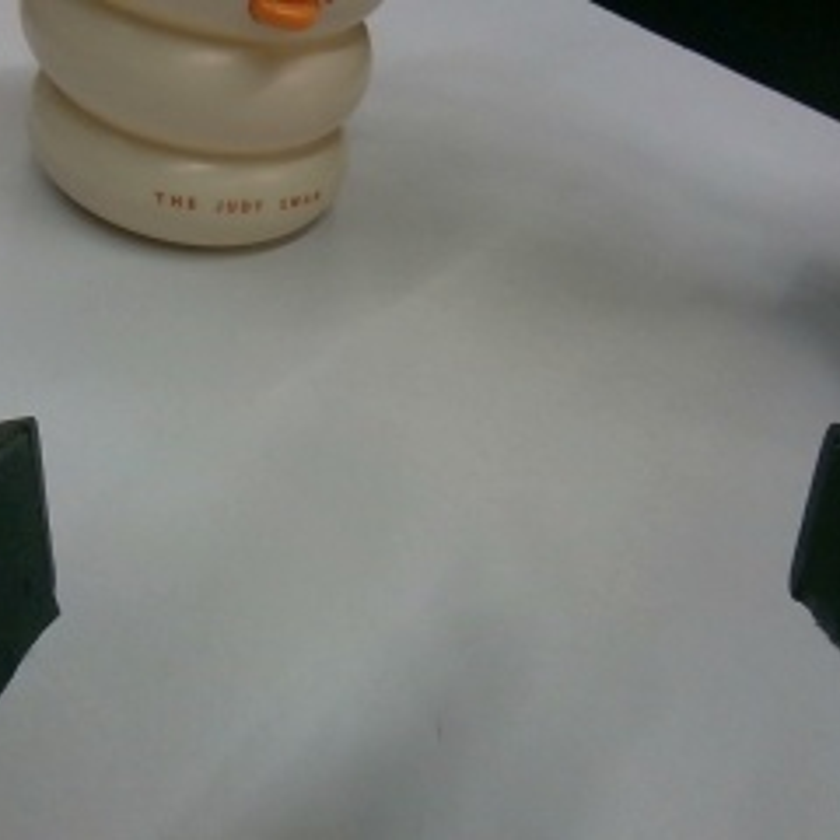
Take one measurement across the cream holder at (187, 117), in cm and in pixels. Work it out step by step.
Physical size ≈ 9.1 cm
Edges: (33, 122), (341, 122)
Size in pixels = 341 − 33 = 308 px
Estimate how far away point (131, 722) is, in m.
0.140
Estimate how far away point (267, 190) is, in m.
0.224
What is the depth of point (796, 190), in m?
0.395
